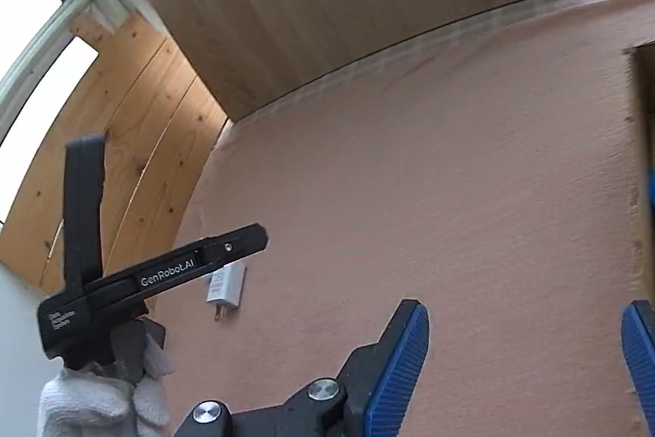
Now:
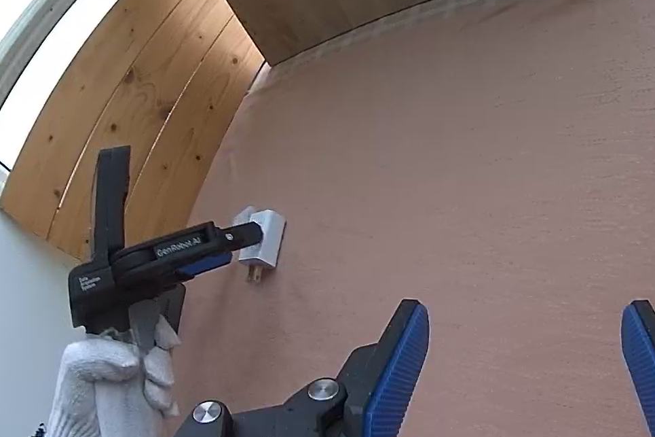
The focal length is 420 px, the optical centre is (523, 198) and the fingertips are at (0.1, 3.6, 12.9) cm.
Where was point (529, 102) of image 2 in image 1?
[441, 149]
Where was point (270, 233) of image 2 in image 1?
[232, 278]
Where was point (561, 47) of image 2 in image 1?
[471, 95]
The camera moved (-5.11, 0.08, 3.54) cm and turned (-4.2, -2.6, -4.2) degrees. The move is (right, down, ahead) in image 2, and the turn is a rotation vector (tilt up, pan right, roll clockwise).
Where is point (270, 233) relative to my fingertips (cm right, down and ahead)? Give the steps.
Match in image 1: (232, 278)
Lens distortion: too large to triangulate
Depth ≈ 29.7 cm
Right of the camera ≈ -20.7 cm
Down from the camera ≈ 2.8 cm
Offset = (right, down, depth) − fingertips = (-20.7, 2.8, 29.7) − (0.1, 3.6, 12.9) = (-20.8, -0.8, 16.8) cm
Between the fingers? no
